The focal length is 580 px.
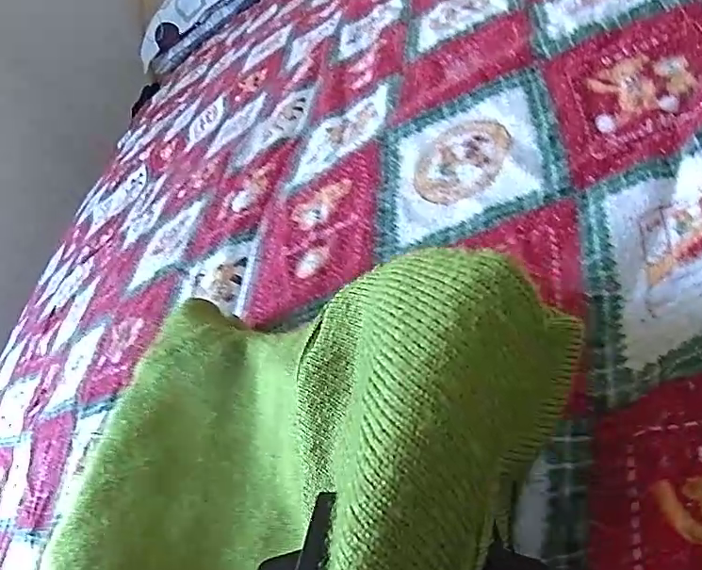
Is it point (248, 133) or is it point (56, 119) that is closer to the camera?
point (248, 133)

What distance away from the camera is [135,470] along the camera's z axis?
0.210 metres

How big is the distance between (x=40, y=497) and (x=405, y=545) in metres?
0.407

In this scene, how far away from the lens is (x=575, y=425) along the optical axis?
144mm

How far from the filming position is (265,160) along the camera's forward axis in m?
0.441

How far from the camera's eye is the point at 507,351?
0.370 ft

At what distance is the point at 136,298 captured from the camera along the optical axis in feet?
1.451

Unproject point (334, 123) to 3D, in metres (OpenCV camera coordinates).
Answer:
(-0.013, -0.113, 0.395)

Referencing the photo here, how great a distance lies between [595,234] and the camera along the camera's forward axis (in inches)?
7.29

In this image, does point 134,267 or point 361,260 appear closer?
point 361,260

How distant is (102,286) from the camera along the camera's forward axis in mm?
545

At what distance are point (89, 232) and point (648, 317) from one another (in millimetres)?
843

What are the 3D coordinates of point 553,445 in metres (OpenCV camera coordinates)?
(0.054, 0.042, 0.145)

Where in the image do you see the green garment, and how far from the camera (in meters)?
(220, 465), 0.208 meters

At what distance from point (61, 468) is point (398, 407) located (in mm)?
372

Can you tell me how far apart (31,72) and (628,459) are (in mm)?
2375

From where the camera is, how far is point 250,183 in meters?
0.429

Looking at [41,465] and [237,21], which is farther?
[237,21]
